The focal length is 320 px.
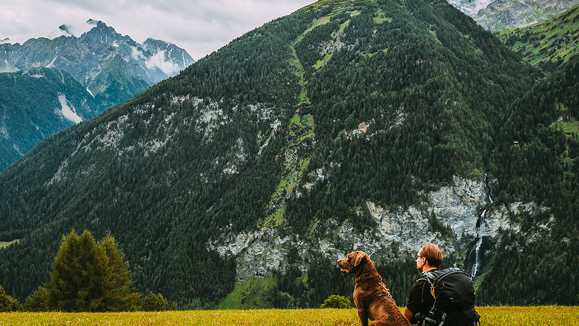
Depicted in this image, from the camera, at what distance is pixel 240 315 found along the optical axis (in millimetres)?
14451

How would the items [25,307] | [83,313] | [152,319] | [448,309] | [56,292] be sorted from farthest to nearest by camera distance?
[25,307] > [56,292] > [83,313] > [152,319] > [448,309]

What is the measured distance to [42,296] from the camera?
136 ft

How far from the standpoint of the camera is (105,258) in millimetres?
33461

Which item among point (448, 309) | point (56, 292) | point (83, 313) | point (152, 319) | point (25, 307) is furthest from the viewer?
point (25, 307)

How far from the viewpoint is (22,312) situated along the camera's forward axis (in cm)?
1780

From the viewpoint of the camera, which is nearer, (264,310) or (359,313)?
(359,313)

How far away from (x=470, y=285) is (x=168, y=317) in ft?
39.0

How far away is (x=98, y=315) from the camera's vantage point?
45.2 feet

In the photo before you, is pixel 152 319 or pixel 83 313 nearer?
pixel 152 319

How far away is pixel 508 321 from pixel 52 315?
60.3 ft

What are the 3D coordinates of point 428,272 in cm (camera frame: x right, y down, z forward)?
(276, 226, 665)

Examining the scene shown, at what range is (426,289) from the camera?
6617 millimetres

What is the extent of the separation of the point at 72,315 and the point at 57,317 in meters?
2.20

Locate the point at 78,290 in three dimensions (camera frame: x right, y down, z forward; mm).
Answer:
(-21856, 13338, 31105)

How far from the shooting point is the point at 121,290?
38471 millimetres

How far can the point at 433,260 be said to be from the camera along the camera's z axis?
691 centimetres

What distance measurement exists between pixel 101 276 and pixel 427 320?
116 ft

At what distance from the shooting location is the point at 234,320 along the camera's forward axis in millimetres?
11874

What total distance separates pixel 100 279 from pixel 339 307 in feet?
90.0

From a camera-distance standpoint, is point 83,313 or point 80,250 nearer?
point 83,313

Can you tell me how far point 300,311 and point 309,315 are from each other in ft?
10.1

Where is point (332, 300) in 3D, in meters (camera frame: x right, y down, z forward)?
(5.12, 17.28, 39.91)
